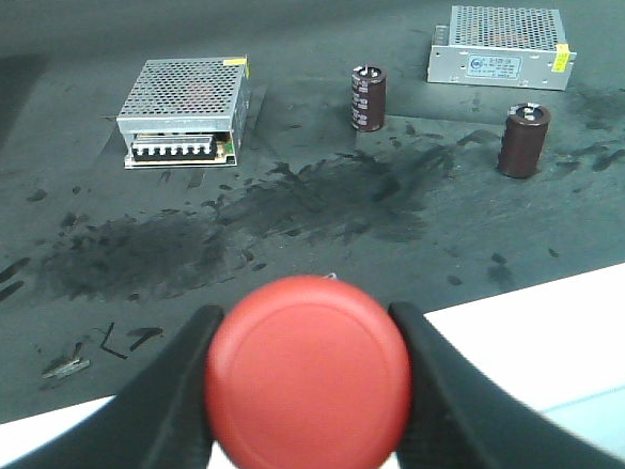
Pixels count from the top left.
> Checking: how far is the point at <450, 425> from my camera right now? Measure in cm. Digits only.
7.8
> I'd like the distance from the camera to the point at <512, 236>. Measure in cm. Digits only.
37.3
> Work out how far the point at <577, 251> is from the point at <21, 379>. Measure in cm. Digits only.
35.7
> depth of the point at <333, 170>
Measure in cm. Digits only.
43.5
> The point at <577, 251> vs the point at <220, 121>: is the first one nearer the camera?
yes
> Is the point at <599, 227> nearer the camera than the point at <21, 379>, or is it the reverse?
point at <21, 379>
